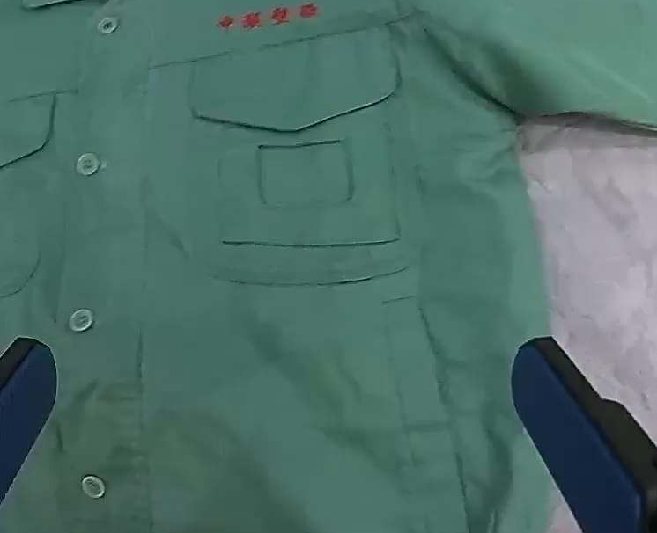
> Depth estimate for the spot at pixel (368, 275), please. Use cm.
30.9 cm
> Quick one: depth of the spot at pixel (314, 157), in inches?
12.8 in
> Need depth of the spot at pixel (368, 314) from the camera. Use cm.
30.4 cm
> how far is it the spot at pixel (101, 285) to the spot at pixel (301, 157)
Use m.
0.149 m
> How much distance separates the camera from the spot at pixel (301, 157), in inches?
12.8 in
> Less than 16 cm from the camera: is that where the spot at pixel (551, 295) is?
Nope
